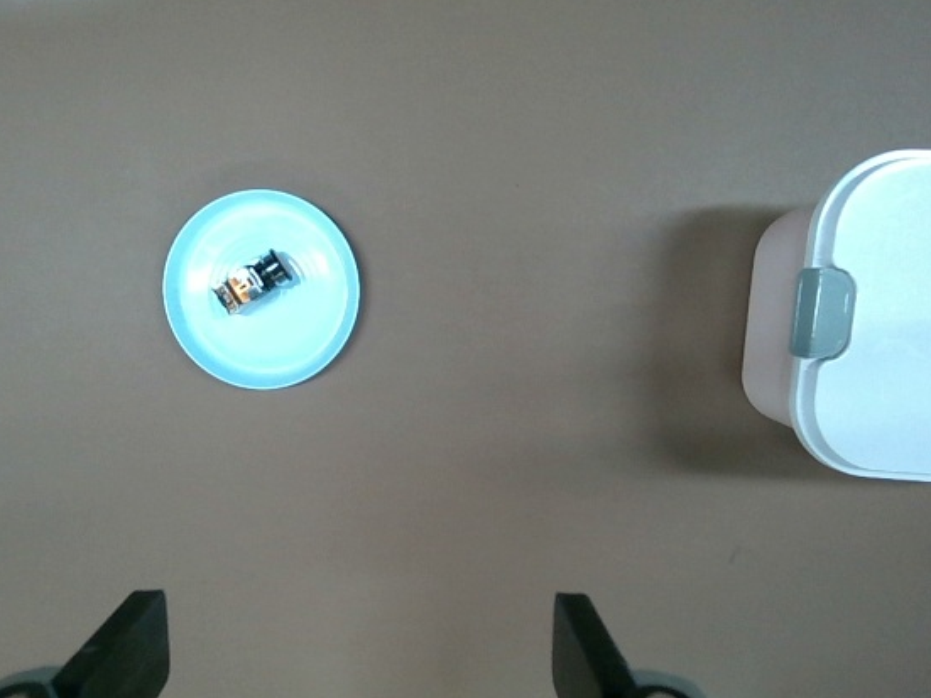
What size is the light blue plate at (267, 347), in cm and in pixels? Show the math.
Actual span ≈ 18.4 cm
Edge pixels: (261, 190), (261, 387)
Apparent span = 387 − 190 = 197 px
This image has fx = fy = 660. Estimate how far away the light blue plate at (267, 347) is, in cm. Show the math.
Depth = focal length × actual span ÷ apparent span = 660 × 18.4 ÷ 197 = 61.6 cm
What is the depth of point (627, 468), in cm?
64.1
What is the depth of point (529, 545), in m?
0.65
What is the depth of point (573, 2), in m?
0.59
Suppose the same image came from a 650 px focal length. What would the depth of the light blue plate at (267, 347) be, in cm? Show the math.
Depth = focal length × actual span ÷ apparent span = 650 × 18.4 ÷ 197 = 60.7 cm
